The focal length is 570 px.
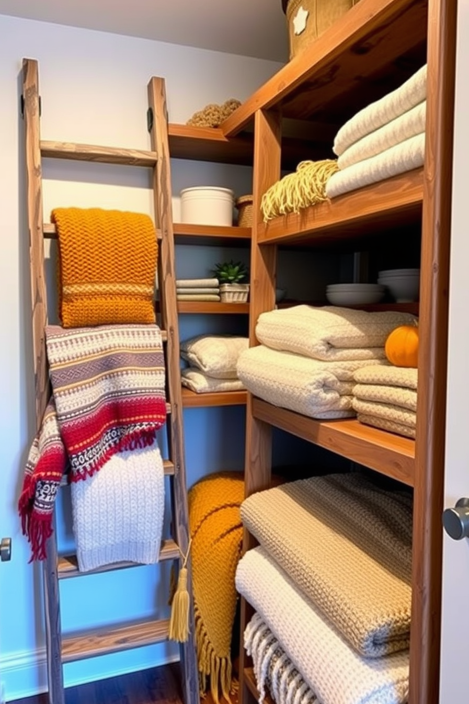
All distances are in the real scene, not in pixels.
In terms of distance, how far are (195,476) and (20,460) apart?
635 mm

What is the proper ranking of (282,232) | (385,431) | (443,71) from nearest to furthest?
1. (443,71)
2. (385,431)
3. (282,232)

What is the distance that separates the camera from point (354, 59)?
4.52ft

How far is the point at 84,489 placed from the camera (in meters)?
1.68

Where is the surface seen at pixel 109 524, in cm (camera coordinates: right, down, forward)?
(-38, 52, 171)

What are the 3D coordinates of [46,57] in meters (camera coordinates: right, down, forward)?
(-0.61, -0.96, 1.87)

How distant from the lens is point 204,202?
76.2 inches

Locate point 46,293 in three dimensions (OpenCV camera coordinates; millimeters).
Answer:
(-596, -186, 1803)

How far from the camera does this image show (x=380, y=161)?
1.11 metres

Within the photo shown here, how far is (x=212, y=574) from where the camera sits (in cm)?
188

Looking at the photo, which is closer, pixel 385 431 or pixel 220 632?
pixel 385 431

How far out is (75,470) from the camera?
1635mm

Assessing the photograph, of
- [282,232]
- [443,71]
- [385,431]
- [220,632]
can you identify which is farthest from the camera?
[220,632]

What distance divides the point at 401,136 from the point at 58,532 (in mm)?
1628

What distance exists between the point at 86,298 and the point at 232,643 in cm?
132

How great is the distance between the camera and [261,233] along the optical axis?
5.55 ft

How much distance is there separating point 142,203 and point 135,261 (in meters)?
0.36

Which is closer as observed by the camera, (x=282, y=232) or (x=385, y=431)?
(x=385, y=431)

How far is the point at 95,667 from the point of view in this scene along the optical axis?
2.02 metres

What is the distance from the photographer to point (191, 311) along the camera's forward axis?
6.29ft

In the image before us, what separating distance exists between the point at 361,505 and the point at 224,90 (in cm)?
152

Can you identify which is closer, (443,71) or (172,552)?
(443,71)

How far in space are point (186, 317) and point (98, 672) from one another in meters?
1.32
